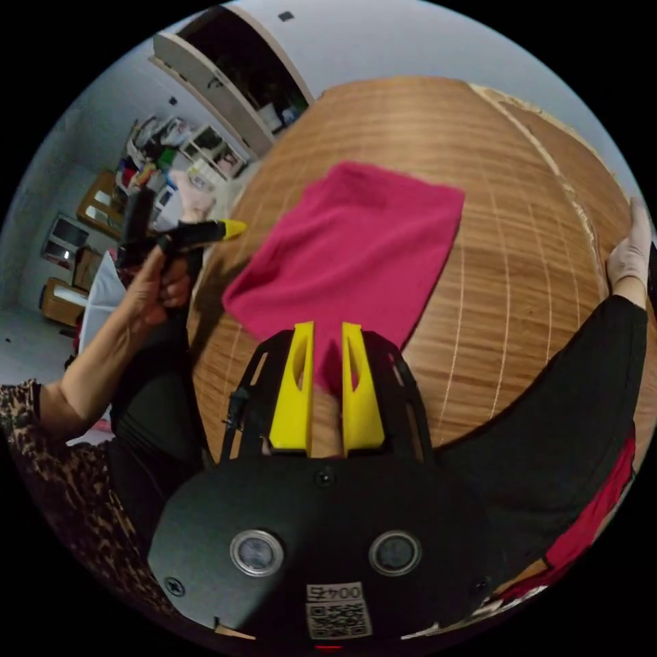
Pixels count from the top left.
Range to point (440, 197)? 23.0 cm.
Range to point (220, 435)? 33.6 cm.
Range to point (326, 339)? 27.6 cm.
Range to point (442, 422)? 20.7 cm.
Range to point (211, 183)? 174.9 cm.
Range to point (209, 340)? 38.4 cm.
